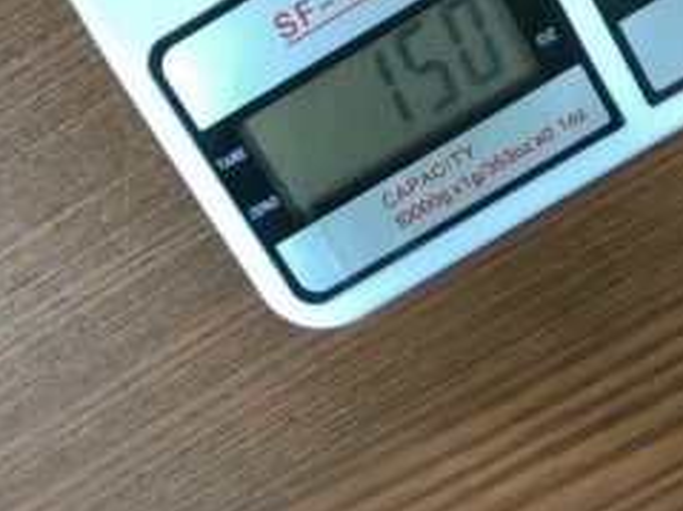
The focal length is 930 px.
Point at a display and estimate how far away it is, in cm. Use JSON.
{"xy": [370, 112], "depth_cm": 16.5}
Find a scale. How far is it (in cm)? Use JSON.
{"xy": [415, 29], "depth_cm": 16.3}
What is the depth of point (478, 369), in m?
0.19
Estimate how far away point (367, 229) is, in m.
0.17
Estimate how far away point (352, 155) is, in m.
0.17
